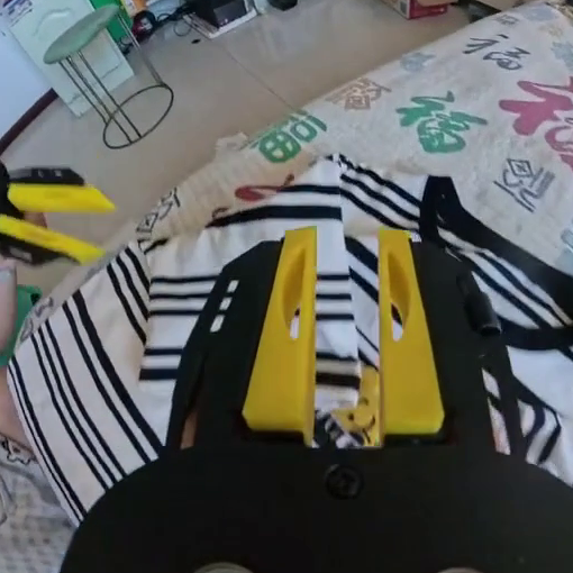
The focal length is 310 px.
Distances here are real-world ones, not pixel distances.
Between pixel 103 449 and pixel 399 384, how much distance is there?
376mm

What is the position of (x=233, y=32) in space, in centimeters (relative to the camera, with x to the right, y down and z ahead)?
(-37.1, -139.0, 140.8)

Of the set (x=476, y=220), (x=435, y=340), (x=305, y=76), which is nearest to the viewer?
(x=435, y=340)

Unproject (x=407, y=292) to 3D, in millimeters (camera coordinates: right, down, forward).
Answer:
(34, 2, 86)

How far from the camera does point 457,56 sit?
1.218ft

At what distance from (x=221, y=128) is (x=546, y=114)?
114.3cm

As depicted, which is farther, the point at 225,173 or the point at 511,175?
the point at 225,173

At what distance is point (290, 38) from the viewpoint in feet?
4.126

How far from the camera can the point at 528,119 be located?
0.982ft

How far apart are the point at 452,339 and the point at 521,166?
13.81 inches

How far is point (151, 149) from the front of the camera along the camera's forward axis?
1.240 meters

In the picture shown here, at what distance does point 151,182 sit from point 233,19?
1.129 m

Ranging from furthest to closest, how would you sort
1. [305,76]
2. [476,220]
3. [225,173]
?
[305,76]
[225,173]
[476,220]

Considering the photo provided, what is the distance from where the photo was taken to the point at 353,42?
114.9cm

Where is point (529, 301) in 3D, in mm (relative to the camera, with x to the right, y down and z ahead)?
(223, 22, 236)

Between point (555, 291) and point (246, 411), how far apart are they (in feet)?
1.007

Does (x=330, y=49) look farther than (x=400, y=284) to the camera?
Yes

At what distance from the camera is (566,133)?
0.903ft

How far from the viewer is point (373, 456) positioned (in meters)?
0.051

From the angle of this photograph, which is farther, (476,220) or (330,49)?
(330,49)

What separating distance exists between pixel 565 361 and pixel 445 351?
10.24 inches

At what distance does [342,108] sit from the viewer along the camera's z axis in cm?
37.9

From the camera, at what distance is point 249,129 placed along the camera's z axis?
3.656 feet
